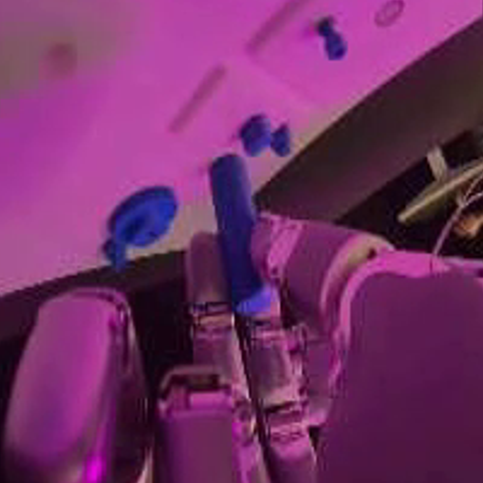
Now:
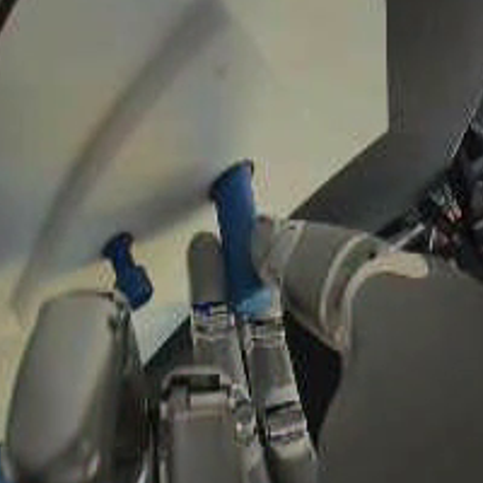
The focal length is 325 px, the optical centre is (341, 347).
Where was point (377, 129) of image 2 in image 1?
[473, 12]
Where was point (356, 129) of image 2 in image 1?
[458, 9]
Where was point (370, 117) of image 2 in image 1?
[468, 2]
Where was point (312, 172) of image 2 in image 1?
[426, 34]
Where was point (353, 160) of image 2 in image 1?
[453, 36]
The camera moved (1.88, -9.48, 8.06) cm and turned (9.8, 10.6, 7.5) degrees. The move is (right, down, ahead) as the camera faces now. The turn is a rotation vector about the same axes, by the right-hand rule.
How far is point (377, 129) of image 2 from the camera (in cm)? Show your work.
In image 1: (473, 12)
Lens distortion: too large to triangulate
Depth by eye ≈ 20.2 cm
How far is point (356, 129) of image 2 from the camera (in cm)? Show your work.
In image 1: (458, 9)
Lens distortion: too large to triangulate
Depth by eye ≈ 17.8 cm
